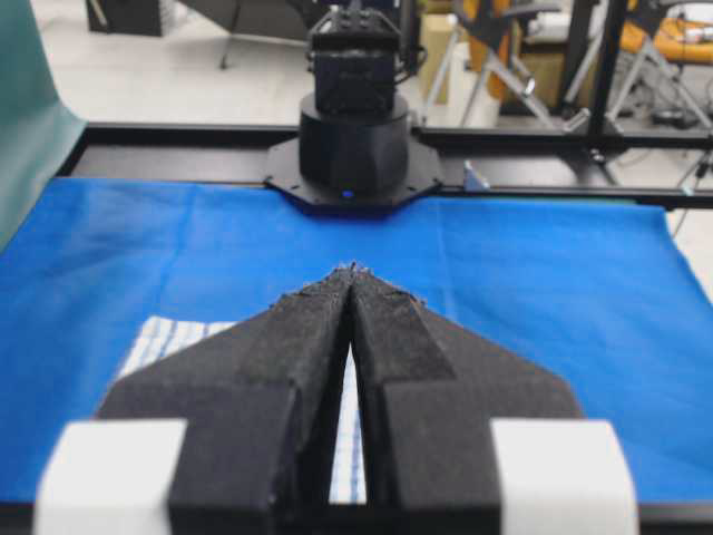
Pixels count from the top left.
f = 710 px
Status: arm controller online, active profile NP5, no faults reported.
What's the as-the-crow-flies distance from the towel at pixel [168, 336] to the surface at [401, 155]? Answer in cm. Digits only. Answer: 67.5
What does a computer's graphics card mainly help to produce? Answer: Images on the screen
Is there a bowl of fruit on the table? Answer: No, there isn't.
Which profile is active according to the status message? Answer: NP5
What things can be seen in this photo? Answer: A dark gripper with white patches, a blue cloth on a table, a white cloth with blue stripes, a black robot base, some green material at the left edge, and metal stands and boxes in the background.
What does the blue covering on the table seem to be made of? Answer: Fabric
